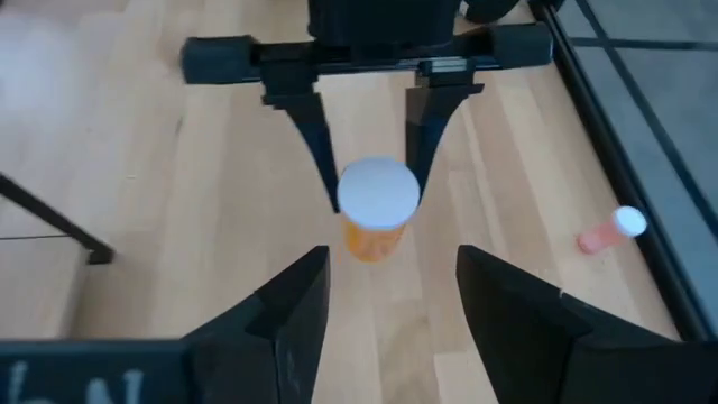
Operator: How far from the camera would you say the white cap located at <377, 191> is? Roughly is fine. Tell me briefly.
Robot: Roughly 8 inches.
